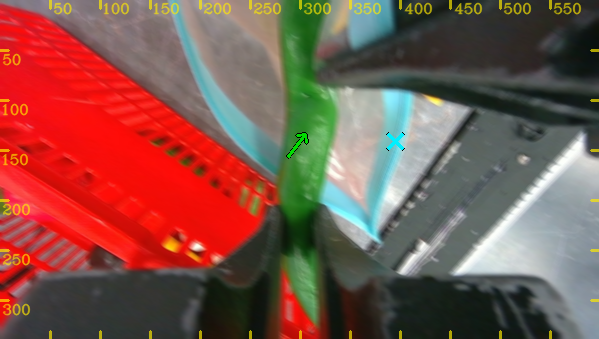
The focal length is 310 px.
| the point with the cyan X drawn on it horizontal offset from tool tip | Right by 4.6 cm |
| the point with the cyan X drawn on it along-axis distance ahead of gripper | 2.3 cm |
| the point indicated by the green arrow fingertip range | 4.5 cm |
